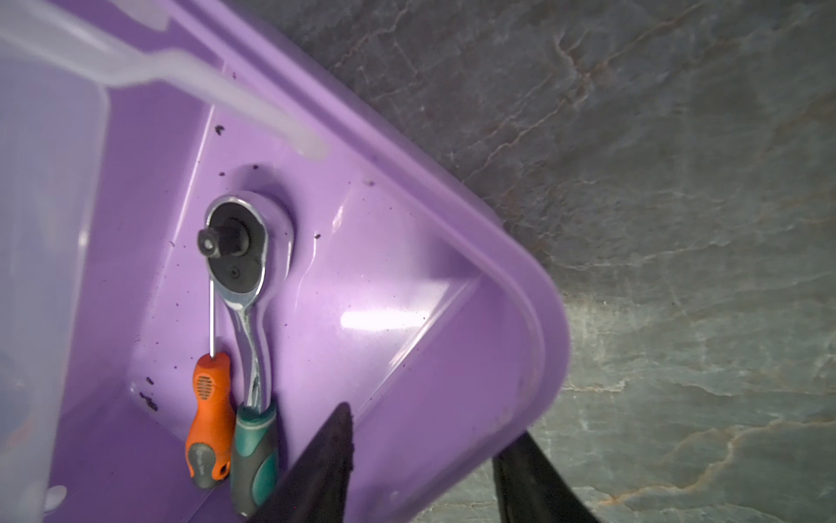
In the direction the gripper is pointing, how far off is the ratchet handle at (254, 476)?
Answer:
Measured along the approach axis, the fingertips are short of the ratchet handle at (254, 476) by 3.2 centimetres.
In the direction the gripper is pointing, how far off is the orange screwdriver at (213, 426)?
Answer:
Measured along the approach axis, the fingertips are short of the orange screwdriver at (213, 426) by 4.2 centimetres.
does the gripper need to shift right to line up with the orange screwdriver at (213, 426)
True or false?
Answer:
false
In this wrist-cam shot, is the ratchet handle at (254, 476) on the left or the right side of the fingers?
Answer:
In this image, the ratchet handle at (254, 476) sits on the gripper's left.
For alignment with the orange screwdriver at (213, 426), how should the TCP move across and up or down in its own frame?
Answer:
The alignment correction needed for the orange screwdriver at (213, 426) in gripper coordinates is 11.5 centimetres to the left and 6.4 centimetres down.
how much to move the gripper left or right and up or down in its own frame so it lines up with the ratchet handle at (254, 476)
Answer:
To center the ratchet handle at (254, 476) on the tool axis, the gripper moves 9.4 centimetres to the left and 9.0 centimetres down.
